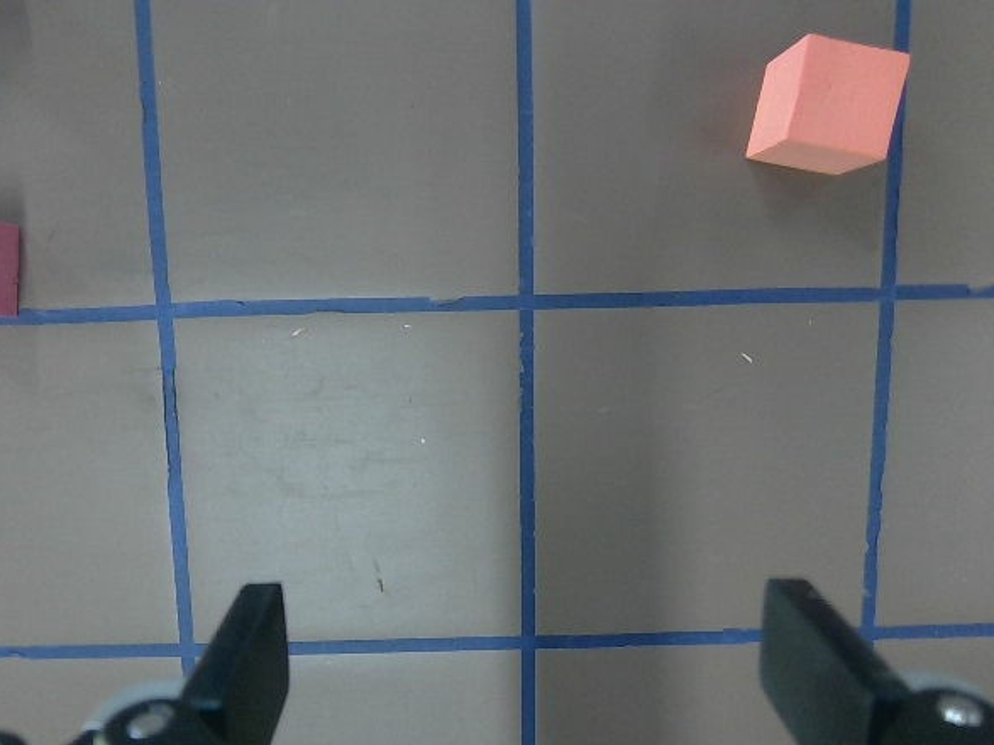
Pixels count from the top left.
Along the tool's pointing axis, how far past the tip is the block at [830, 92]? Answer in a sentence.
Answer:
Along the tool axis, the block at [830, 92] sits beyond the tool tip by 333 millimetres.
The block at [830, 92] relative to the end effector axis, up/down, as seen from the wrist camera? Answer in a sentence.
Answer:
The tool-frame vertical offset from the gripper line to the block at [830, 92] comes out to 152 millimetres up.
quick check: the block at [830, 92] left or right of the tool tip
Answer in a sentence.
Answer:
Relative to the gripper, the block at [830, 92] is on the right.
